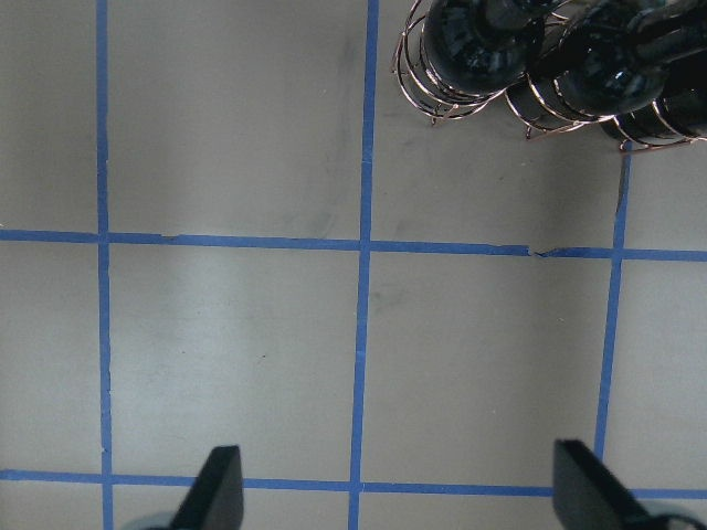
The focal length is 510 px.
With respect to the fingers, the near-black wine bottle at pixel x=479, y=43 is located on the right.
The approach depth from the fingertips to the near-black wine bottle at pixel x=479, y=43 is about 14 centimetres.
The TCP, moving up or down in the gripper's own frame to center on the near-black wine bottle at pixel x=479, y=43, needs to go 17 centimetres up.
